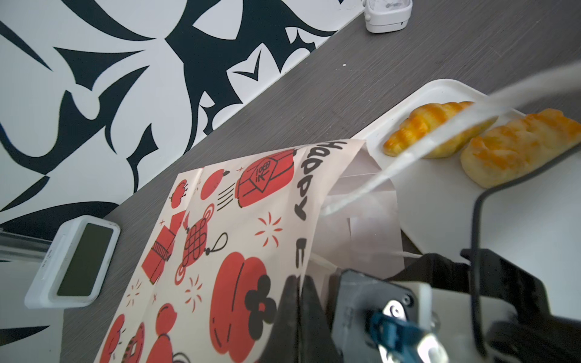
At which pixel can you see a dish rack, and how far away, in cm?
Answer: I can't see the dish rack here.
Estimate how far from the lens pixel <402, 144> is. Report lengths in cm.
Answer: Its depth is about 28.6 cm.
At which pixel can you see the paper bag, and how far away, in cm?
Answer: <239, 220>, 14.3 cm
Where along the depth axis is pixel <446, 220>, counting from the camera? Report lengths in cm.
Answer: 25.2 cm.
